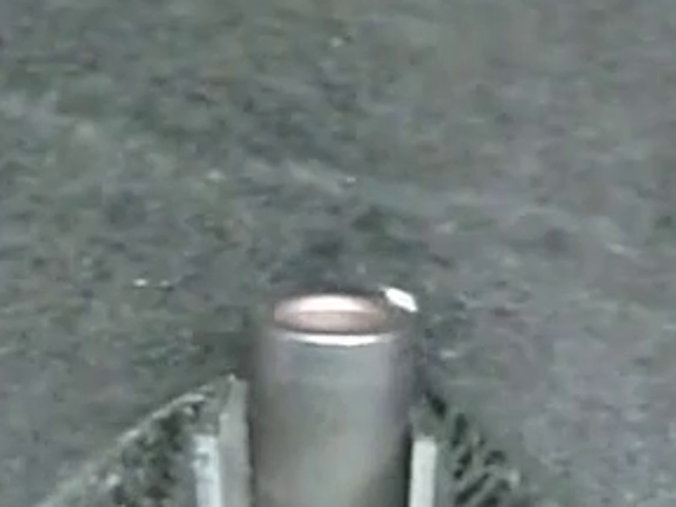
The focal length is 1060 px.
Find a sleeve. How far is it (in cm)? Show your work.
Location: (332, 372)
Edges: (254, 469), (402, 469)
Span in pixels = 402 − 254 = 148 px
True span ≈ 1.6 cm
Depth = focal length × true span / span in pixels = 1060 × 1.6 / 148 = 11.5 cm
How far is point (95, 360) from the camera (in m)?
0.134
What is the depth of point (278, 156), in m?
0.128
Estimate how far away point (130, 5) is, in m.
0.126
